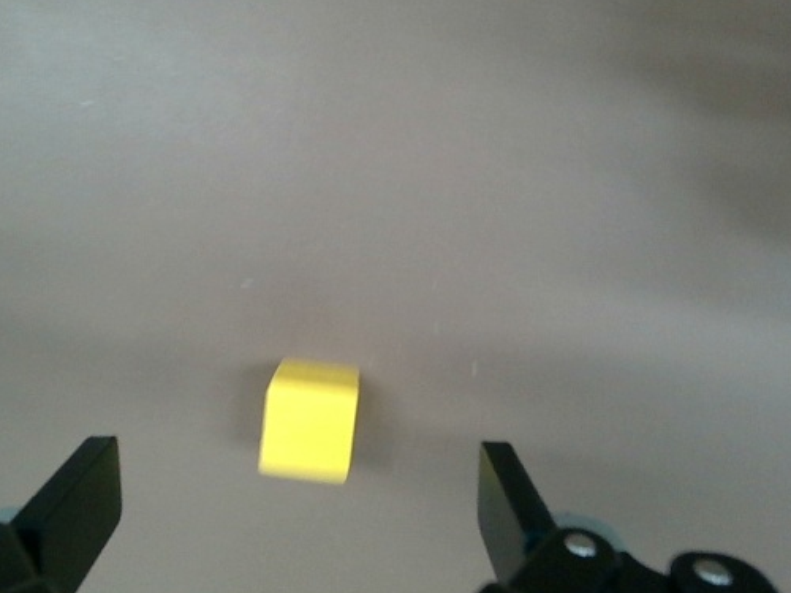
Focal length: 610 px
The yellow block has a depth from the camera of 329 mm.
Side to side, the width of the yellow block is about 48 mm.
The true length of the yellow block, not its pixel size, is 67 mm.
